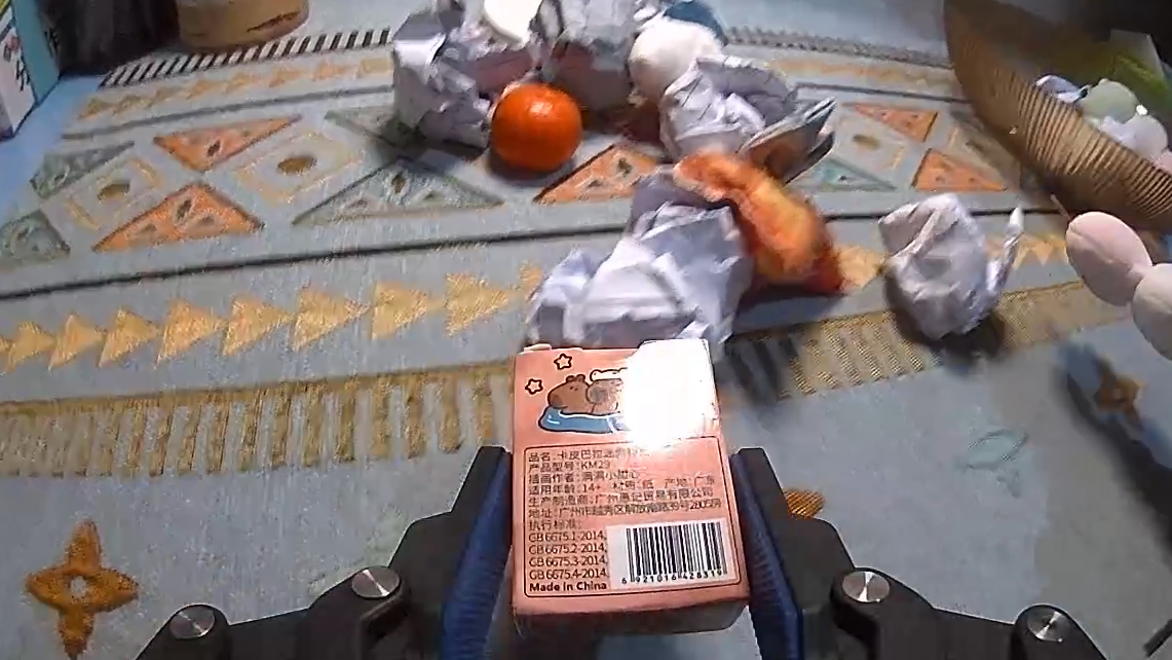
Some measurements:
Depth estimate for the tangerine, please. Measure in millimeters. A rough figure will do. Leave out the unit.
252
Give the depth of the paper seen at <940, 262> relative to the camera. Measure in millimeters. A rough figure will do. Leave out the unit.
222
What width must the gripper clear to close on the tangerine, in millimeters? A rough figure will do. Leave out the unit.
38
